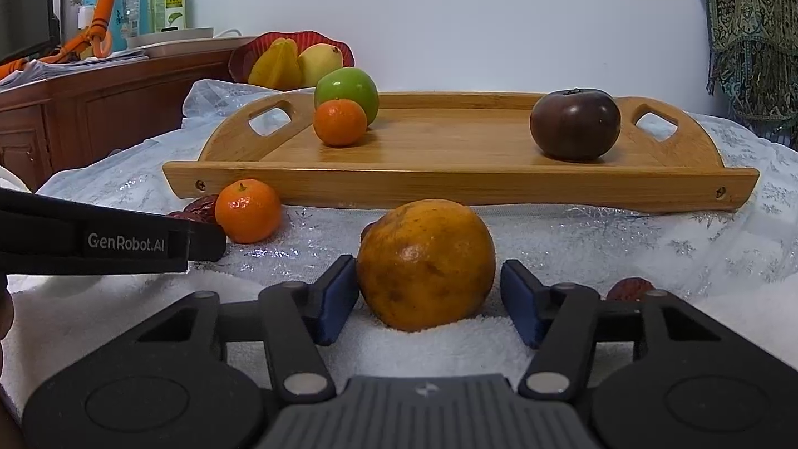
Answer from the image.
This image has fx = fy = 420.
narrower than 2 cm, the big orange? Answer yes or no.
No

Estimate the distance from the camera to the big orange. Measure in cm.
I'd say 11.7 cm.

